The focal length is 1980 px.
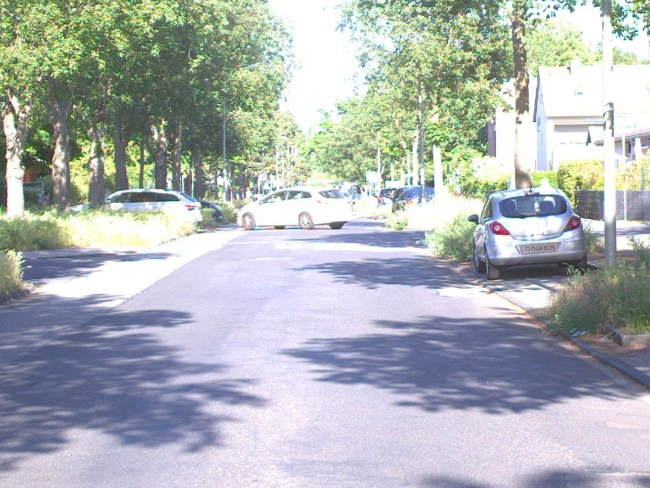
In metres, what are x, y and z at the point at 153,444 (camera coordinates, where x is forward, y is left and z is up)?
(11.70, 1.01, -1.17)

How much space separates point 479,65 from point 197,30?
9.53 meters

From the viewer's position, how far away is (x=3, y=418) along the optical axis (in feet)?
44.0

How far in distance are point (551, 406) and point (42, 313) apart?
11.8 m

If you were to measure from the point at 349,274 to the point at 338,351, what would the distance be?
14.5 m

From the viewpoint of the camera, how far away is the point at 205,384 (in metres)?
15.2

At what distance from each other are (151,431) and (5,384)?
3709mm

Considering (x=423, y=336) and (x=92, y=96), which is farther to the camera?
(x=92, y=96)

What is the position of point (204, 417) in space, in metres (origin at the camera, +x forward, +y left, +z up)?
(12.88, 0.78, -1.11)

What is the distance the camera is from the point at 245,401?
13775mm

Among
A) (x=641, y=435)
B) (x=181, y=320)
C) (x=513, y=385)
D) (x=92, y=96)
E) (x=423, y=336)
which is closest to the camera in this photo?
(x=641, y=435)

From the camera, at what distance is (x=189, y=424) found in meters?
12.5

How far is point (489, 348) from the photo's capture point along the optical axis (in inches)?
749

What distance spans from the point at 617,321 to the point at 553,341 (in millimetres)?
782

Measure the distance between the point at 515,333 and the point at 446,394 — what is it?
658 cm

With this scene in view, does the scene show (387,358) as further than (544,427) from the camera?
Yes

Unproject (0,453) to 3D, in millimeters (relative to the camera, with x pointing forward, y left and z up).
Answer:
(11606, 1882, -1208)

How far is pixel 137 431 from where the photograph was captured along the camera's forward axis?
485 inches

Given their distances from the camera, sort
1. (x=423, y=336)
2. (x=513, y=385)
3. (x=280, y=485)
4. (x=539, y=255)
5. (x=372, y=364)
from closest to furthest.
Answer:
(x=280, y=485) → (x=513, y=385) → (x=372, y=364) → (x=423, y=336) → (x=539, y=255)

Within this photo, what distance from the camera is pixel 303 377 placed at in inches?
614

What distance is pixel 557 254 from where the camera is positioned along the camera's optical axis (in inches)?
1282

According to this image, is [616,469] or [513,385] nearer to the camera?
[616,469]

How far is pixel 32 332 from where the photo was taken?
2147 cm
